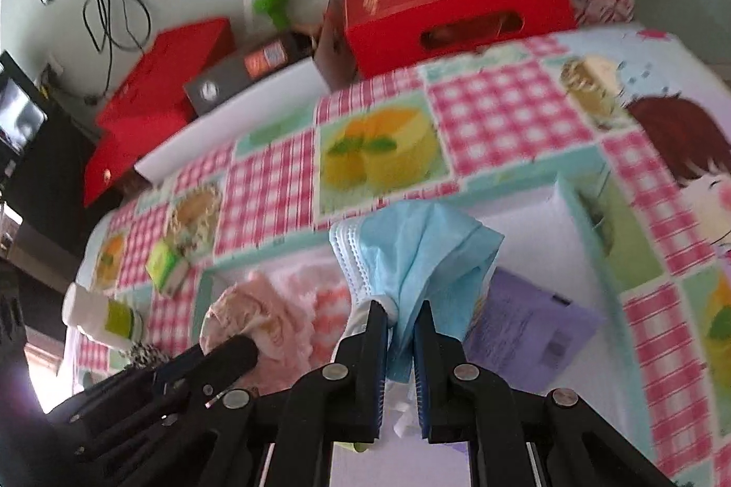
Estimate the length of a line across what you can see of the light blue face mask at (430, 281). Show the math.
True span ≈ 5.9 cm
Opposite edges: (352, 309), (496, 258)
Span in the image = sqrt((496 - 352)^2 + (309 - 258)^2) = 153 px
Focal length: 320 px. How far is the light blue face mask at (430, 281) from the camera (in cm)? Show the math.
Depth = focal length * true span / span in the image = 320 * 5.9 / 153 = 12.3 cm
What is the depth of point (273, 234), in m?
0.27
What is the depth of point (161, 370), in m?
0.12
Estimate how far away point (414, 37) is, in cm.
36.9
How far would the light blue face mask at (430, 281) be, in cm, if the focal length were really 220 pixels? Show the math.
Depth = focal length * true span / span in the image = 220 * 5.9 / 153 = 8.5 cm
